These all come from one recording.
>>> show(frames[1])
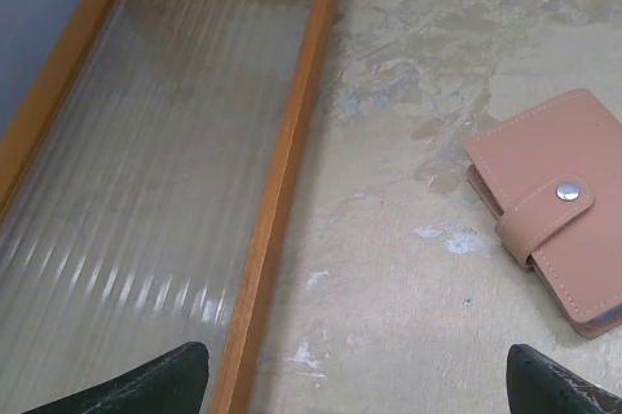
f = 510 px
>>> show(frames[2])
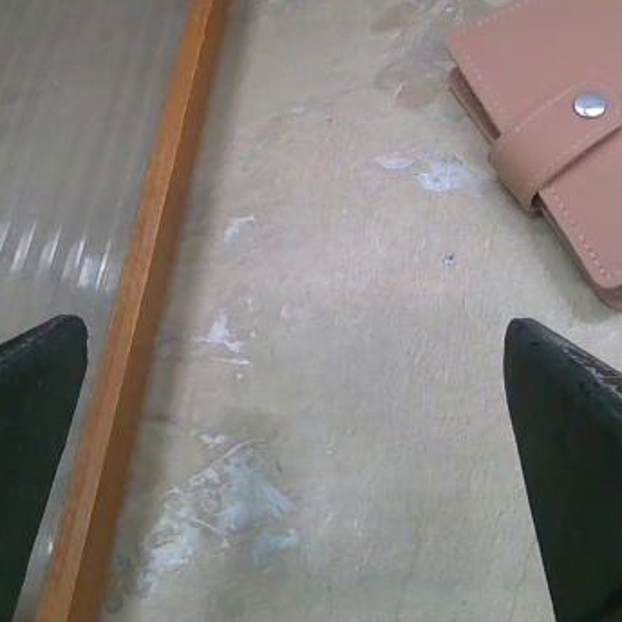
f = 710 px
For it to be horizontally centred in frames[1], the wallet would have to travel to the left.
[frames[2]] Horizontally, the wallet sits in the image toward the right.
